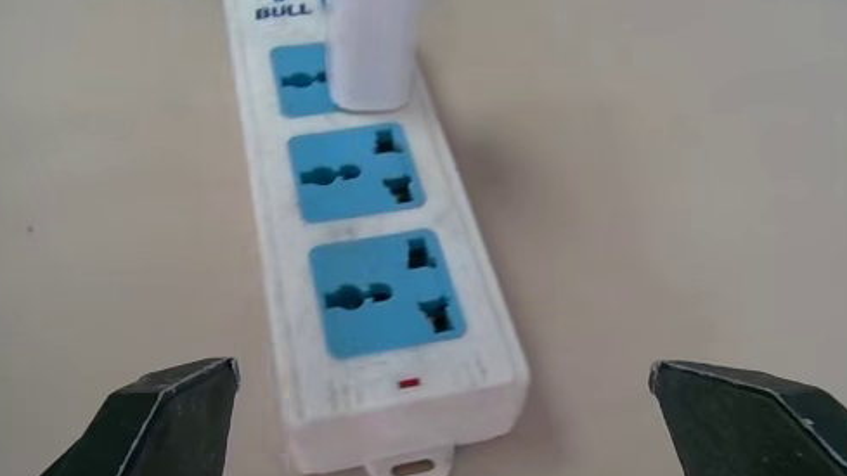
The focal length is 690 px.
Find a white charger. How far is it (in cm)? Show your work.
Pixel: (371, 2)
Edges: (328, 4), (416, 7)
Apparent span = sqrt((416 - 328)^2 + (7 - 4)^2) = 88 px
Physical span ≈ 2.4 cm
Depth = focal length * physical span / apparent span = 690 * 2.4 / 88 = 18.8 cm
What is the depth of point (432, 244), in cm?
18.2
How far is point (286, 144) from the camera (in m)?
0.200
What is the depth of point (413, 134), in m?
0.205
